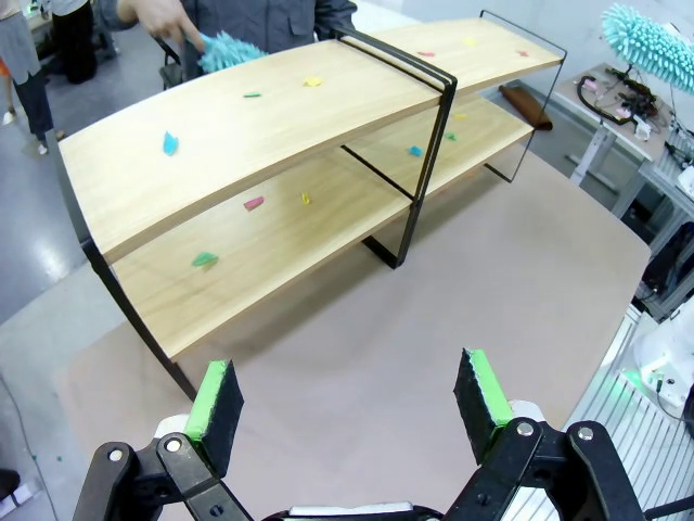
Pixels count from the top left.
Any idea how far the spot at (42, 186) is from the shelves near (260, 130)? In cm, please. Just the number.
219.1
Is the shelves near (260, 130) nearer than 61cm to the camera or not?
yes
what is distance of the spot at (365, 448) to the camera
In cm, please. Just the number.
50.3
